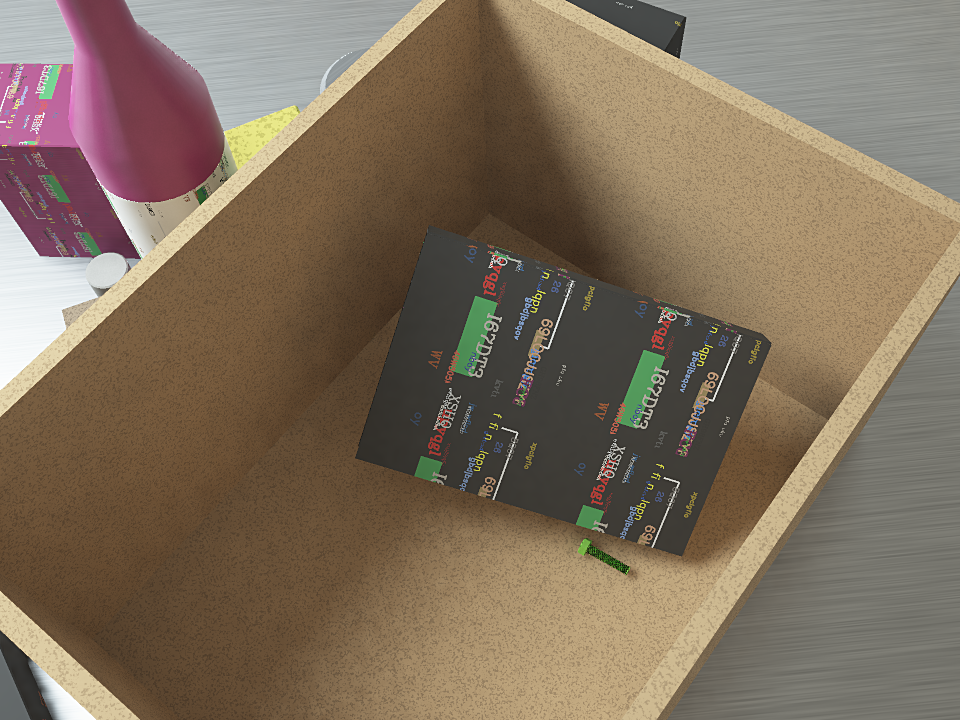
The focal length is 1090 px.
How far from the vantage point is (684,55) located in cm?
84.1

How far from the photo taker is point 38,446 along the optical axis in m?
0.498

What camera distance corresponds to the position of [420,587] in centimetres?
64.5

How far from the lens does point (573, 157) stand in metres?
0.653

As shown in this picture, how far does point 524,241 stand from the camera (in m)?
0.760

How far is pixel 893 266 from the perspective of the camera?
0.543 m

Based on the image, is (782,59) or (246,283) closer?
(246,283)

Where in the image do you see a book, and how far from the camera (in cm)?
(559,392), 60.3 cm

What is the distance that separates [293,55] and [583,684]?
52.9 cm

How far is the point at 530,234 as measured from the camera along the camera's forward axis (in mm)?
757

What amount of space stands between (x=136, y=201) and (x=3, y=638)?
10.15 inches

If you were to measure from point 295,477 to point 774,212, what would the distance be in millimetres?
328

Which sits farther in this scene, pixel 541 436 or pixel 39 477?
pixel 541 436

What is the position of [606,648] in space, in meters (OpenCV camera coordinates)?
(0.072, 0.165, 0.623)

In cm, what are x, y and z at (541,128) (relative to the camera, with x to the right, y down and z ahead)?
(3.7, -13.9, 65.3)

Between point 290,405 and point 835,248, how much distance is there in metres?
0.336

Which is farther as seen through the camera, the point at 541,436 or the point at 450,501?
the point at 450,501

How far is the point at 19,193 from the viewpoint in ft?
2.322
